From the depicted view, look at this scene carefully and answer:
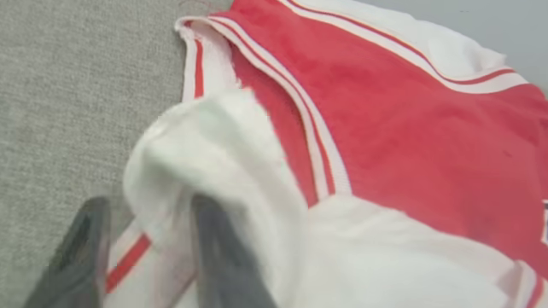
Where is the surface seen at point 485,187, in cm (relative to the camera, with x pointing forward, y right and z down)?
(19.8, 8.6, 1.4)

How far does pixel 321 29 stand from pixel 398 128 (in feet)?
0.218

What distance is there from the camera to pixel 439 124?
0.212 meters

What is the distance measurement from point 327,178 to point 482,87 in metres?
0.147

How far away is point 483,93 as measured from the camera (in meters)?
0.258

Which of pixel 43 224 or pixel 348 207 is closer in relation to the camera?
pixel 43 224

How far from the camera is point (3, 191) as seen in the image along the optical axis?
99 millimetres

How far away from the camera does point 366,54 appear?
0.227m

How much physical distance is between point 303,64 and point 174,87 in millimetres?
63

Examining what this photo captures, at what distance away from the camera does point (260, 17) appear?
210 mm

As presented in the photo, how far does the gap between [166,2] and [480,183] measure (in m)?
0.160

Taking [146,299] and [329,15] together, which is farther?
[329,15]

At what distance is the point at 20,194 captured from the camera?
10.1 centimetres

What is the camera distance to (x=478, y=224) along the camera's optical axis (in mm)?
183

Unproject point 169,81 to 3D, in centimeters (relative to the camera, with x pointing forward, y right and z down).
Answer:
(16.1, -4.0, -2.9)

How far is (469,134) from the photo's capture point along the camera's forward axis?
215 mm

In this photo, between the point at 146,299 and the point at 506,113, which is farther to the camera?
the point at 506,113

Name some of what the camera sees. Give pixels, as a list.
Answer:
- bunched white sleeve (393,294)
